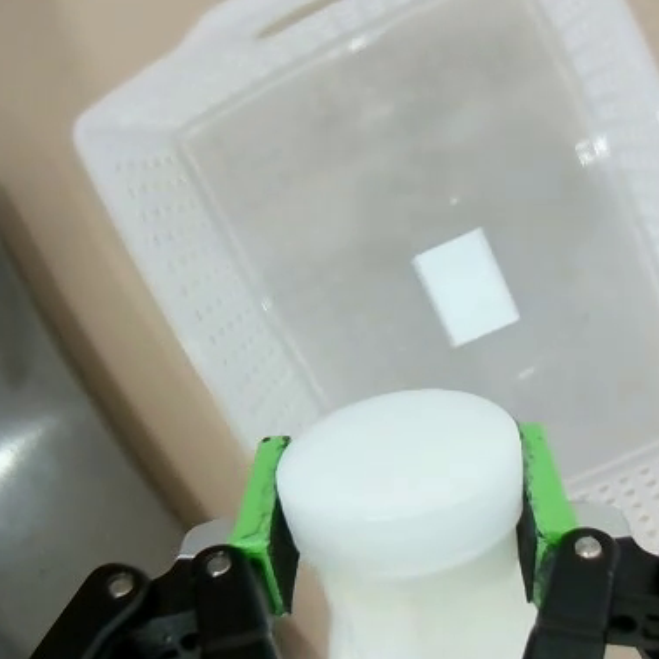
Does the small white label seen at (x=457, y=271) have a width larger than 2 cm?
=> yes
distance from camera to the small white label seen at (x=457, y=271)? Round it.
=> 12 in
